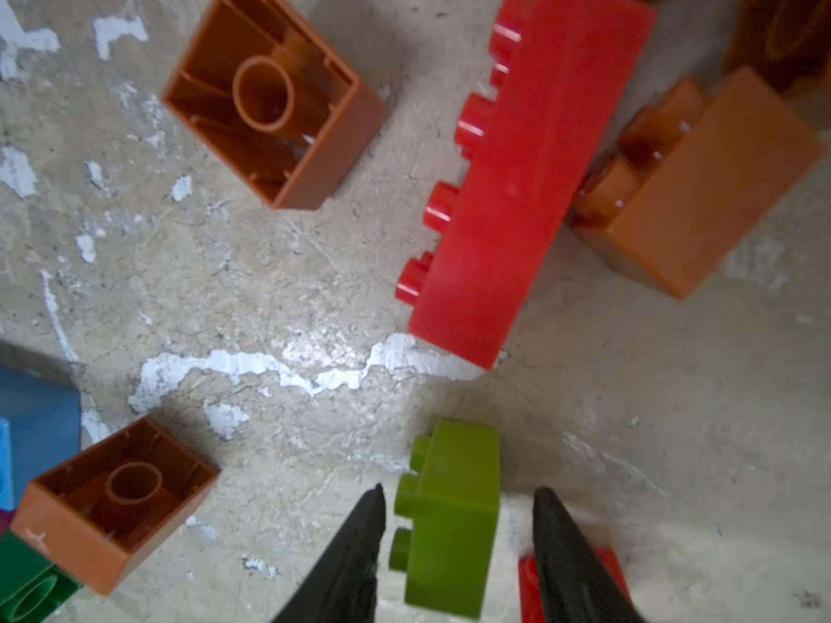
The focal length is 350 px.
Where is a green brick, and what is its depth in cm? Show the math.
Pixel: (448, 496)
Endpoints: (395, 506), (496, 524)
Size in pixels = √((496 − 395)² + (524 − 506)²) = 103 px
True size ≈ 2.4 cm
Depth = focal length × true size ÷ size in pixels = 350 × 2.4 ÷ 103 = 8.2 cm
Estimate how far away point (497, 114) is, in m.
0.060
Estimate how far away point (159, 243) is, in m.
0.106
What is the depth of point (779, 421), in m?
0.099
